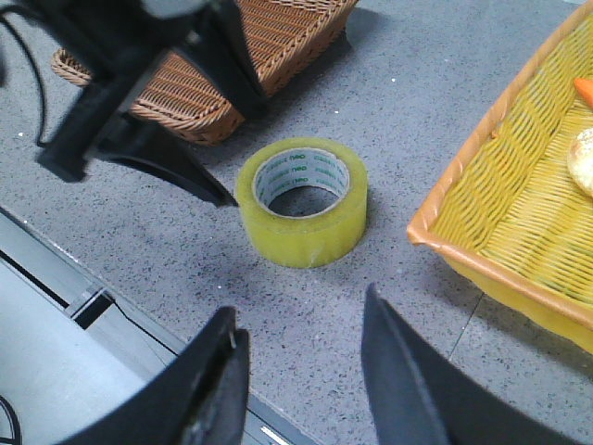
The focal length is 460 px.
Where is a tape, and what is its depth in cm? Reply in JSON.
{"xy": [313, 240], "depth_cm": 35.3}
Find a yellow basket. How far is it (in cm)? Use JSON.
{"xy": [507, 217], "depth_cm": 37.5}
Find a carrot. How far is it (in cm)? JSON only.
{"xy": [584, 85], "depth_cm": 44.6}
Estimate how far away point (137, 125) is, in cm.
25.1
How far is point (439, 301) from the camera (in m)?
0.349
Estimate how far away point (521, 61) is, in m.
0.533
